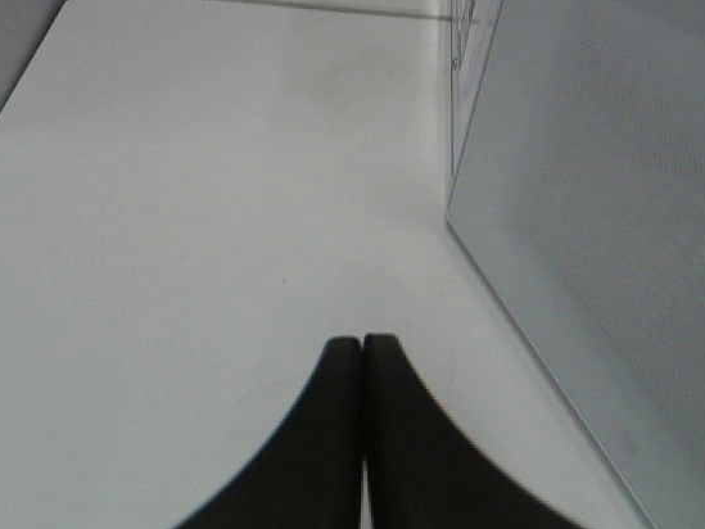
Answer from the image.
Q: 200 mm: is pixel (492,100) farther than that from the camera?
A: Yep
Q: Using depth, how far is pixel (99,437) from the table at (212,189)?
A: 184 mm
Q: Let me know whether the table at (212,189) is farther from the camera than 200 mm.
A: Yep
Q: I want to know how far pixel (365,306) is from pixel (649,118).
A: 214 mm
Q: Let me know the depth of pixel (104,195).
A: 453 mm
